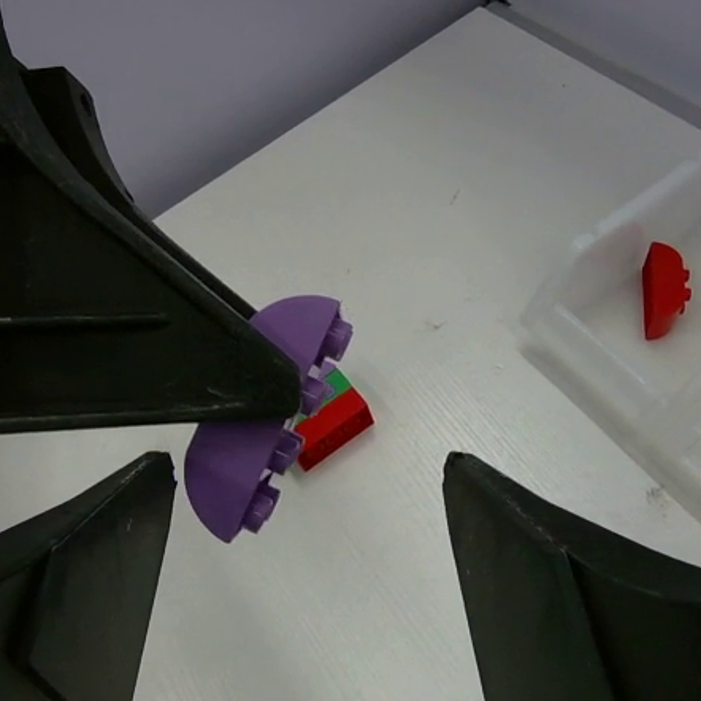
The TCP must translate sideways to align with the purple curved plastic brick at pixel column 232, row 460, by 0.017 metres to the left.
